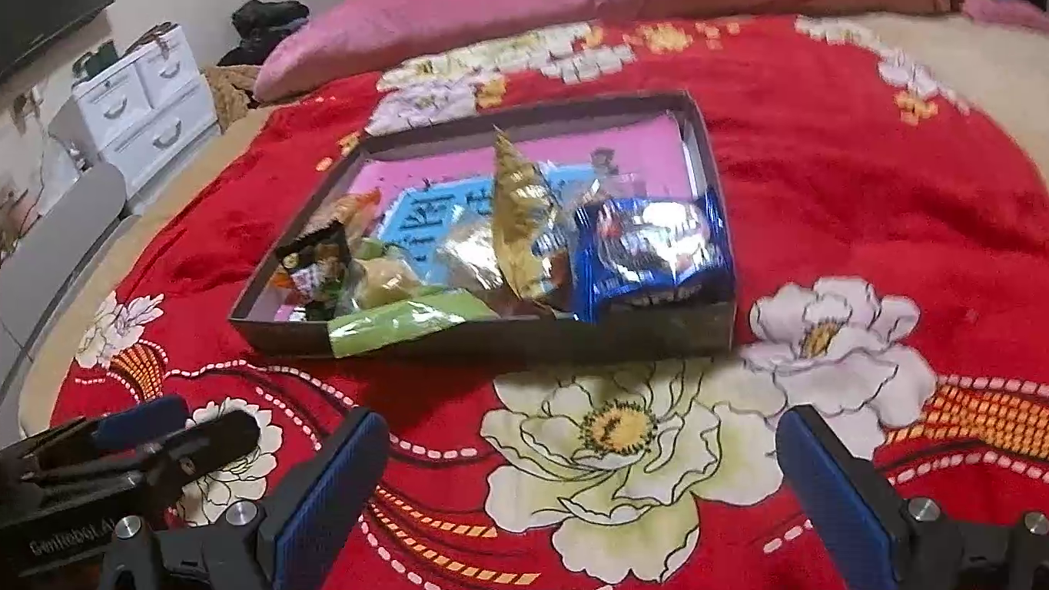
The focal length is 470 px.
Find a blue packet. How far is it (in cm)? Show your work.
Position in the image: (644, 251)
Edges: (573, 264), (727, 239)
Apparent size = sqrt((727 - 573)**2 + (264 - 239)**2) = 156 px
True size ~ 6.8 cm
Depth = focal length * true size / apparent size = 470 * 6.8 / 156 = 20.5 cm
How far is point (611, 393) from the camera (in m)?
0.204
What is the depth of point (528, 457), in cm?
18.7
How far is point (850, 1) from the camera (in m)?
0.649
